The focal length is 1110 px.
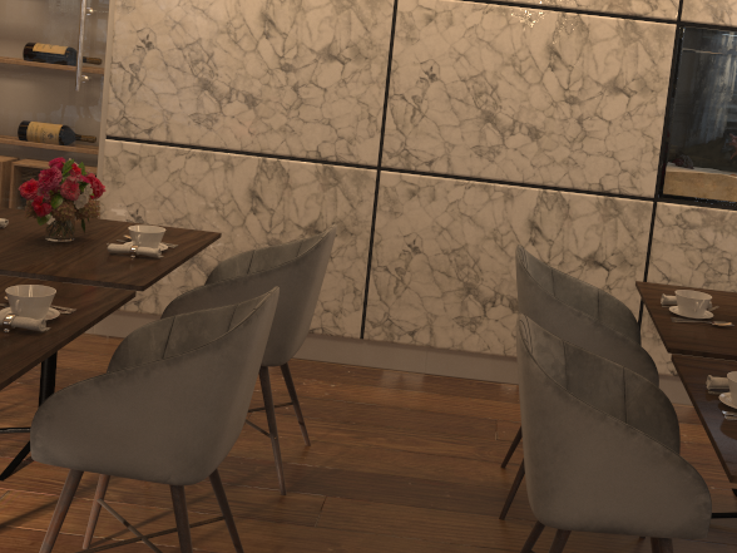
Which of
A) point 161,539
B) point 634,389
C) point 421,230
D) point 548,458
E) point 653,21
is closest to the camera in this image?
point 548,458

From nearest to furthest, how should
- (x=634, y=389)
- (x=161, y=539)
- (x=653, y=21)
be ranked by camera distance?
(x=634, y=389), (x=161, y=539), (x=653, y=21)

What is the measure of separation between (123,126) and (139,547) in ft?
7.44

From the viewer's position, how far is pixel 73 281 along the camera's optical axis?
3463mm

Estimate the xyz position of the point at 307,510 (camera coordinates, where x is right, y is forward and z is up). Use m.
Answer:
(-0.19, 3.71, -0.75)

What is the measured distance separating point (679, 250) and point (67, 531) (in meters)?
2.80

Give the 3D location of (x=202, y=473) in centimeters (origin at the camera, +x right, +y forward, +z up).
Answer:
(-40, 281, -47)

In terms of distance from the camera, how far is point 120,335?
533cm

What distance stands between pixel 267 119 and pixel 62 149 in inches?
38.2

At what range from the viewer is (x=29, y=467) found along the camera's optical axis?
3.88m

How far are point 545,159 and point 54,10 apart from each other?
2.31 metres

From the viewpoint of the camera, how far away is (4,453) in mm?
3971

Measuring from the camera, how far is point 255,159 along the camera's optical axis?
5037 mm

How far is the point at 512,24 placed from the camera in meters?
4.76

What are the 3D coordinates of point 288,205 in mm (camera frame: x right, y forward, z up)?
(-357, 5063, 325)

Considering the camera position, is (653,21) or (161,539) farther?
(653,21)

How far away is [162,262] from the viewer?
375 cm

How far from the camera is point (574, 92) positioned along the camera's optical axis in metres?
4.79

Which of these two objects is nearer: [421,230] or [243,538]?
[243,538]

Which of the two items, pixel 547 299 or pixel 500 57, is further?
pixel 500 57

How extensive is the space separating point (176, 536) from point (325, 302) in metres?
1.82

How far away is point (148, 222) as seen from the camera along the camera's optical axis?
16.9ft

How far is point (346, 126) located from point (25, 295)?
218 centimetres
